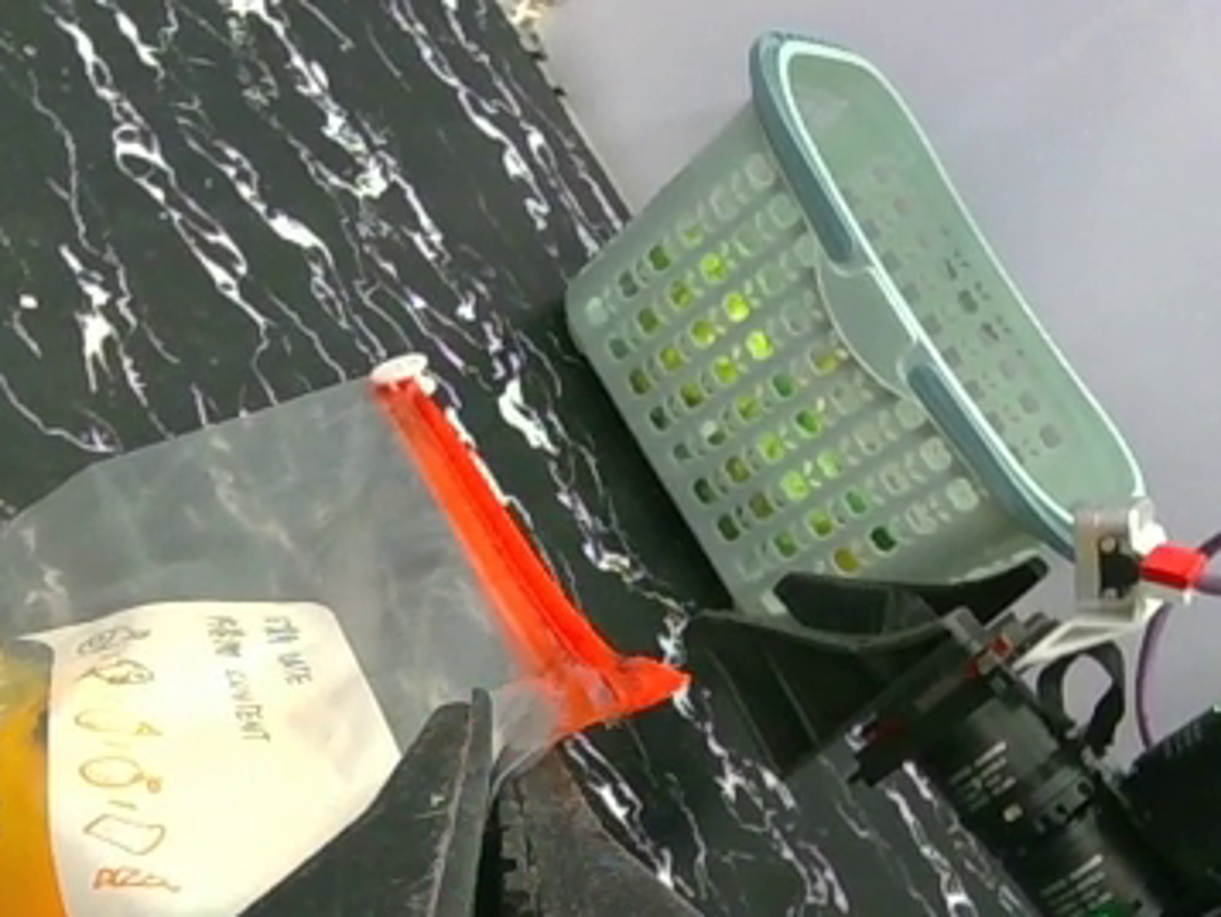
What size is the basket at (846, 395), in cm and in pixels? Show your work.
Real size ≈ 23.0 cm
Opposite edges: (695, 162), (967, 577)
Apparent size = √((967 - 695)² + (577 - 162)²) = 496 px
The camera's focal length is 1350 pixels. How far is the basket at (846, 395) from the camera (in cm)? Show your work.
Distance from the camera = focal length · real size / apparent size = 1350 · 23.0 / 496 = 62.6 cm
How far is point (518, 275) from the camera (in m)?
0.716
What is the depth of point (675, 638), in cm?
65.1
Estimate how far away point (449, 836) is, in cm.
10.4
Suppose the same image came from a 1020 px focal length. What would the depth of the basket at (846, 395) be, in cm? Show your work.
Distance from the camera = focal length · real size / apparent size = 1020 · 23.0 / 496 = 47.3 cm
